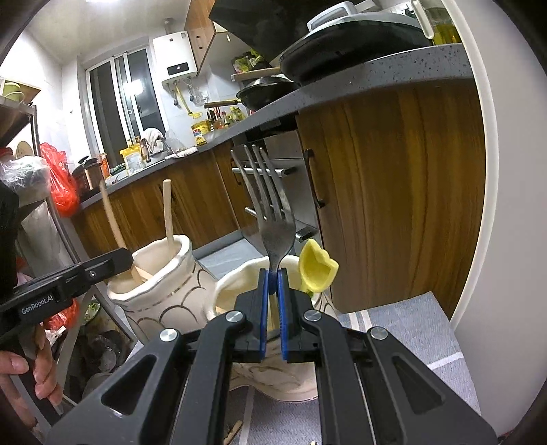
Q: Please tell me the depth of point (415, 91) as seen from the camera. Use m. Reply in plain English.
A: I'd say 0.19 meters.
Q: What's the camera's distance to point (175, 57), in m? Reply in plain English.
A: Maybe 1.30 meters.
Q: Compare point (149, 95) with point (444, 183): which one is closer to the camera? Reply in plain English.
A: Point (444, 183) is nearer.
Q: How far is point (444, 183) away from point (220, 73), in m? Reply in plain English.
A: I get 1.91 meters.
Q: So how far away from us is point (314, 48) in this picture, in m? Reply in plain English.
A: Estimated at 0.25 meters.
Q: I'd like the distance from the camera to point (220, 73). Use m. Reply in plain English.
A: I'd say 1.47 meters.
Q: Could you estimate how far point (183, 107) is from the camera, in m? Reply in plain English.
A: Estimated at 1.62 meters.
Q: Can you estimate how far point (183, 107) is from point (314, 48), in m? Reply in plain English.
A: approx 1.81 meters
